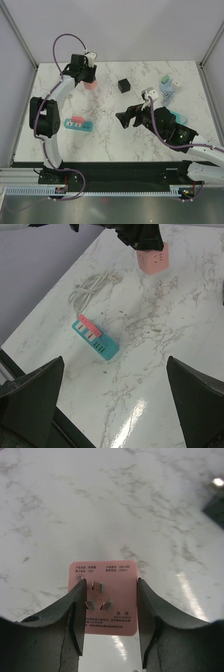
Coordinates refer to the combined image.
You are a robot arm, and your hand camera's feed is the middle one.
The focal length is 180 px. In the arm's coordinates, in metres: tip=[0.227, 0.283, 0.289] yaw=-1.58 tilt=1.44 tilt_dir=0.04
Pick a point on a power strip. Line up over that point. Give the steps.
Power strip: at (94, 337)
Where the gripper would land: (163, 414)
Error right in the image: about -0.148 m
Error up in the image: about 0.195 m
Image right, in the arm's axes = (cos(yaw), sin(yaw)) = (cos(-1.58), sin(-1.58)) = (-0.009, -1.000)
Image up, in the arm's axes = (-sin(yaw), cos(yaw)) = (1.000, -0.009)
Move = error right * image right + error up * image up = -0.148 * (-0.009, -1.000) + 0.195 * (1.000, -0.009) = (0.196, 0.146) m
Target = tip + move = (0.227, 0.283) + (0.196, 0.146) = (0.423, 0.429) m
Length of the move = sqrt(0.196^2 + 0.146^2) = 0.244 m
Already lined up (within 0.02 m)? 0.244 >= 0.02, so no
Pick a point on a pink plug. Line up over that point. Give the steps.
Pink plug: at (153, 260)
Where the gripper would land: (163, 414)
Error right in the image: about 0.038 m (measured in the arm's xy plane; from this camera angle, the point appears left of the landing spot)
Error up in the image: about 0.321 m
Image right, in the arm's axes = (cos(yaw), sin(yaw)) = (cos(-1.58), sin(-1.58)) = (-0.009, -1.000)
Image up, in the arm's axes = (-sin(yaw), cos(yaw)) = (1.000, -0.009)
Move = error right * image right + error up * image up = 0.038 * (-0.009, -1.000) + 0.321 * (1.000, -0.009) = (0.321, -0.041) m
Target = tip + move = (0.227, 0.283) + (0.321, -0.041) = (0.548, 0.242) m
Length of the move = sqrt(0.321^2 + (-0.041)^2) = 0.324 m
Already lined up (within 0.02 m)? 0.324 >= 0.02, so no
